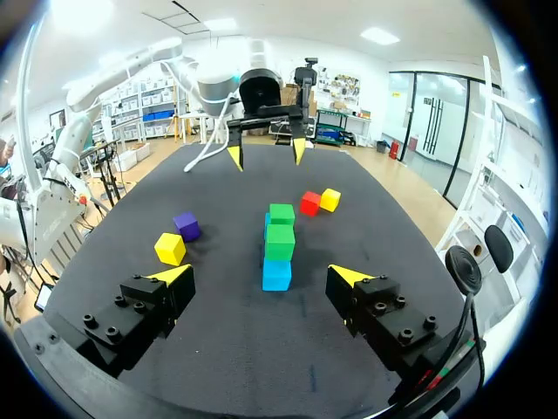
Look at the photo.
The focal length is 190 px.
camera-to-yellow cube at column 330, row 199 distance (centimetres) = 34
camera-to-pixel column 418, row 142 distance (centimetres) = 289
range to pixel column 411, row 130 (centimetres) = 305
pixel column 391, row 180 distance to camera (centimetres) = 243
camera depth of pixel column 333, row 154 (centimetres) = 65
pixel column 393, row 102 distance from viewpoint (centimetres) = 331
